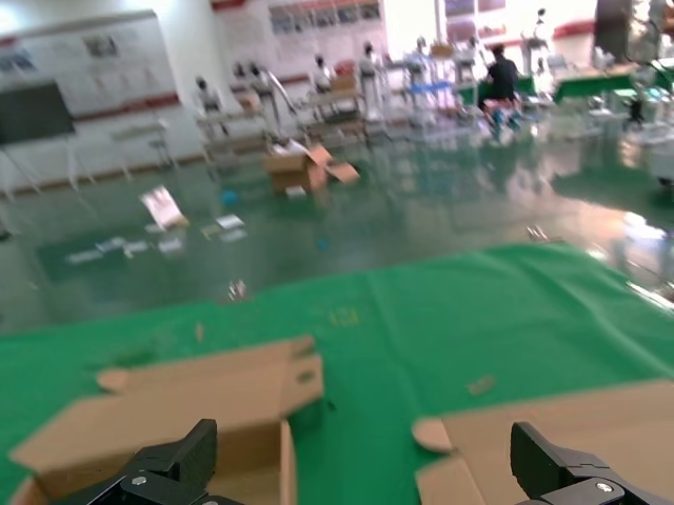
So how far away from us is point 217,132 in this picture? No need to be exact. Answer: 624 centimetres.
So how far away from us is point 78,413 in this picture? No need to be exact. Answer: 49 centimetres.
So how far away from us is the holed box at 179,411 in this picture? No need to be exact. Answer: 46 centimetres.
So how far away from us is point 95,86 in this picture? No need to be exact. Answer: 568 centimetres.
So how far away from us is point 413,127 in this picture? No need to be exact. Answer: 660 centimetres.
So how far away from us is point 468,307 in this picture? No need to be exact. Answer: 62 centimetres.
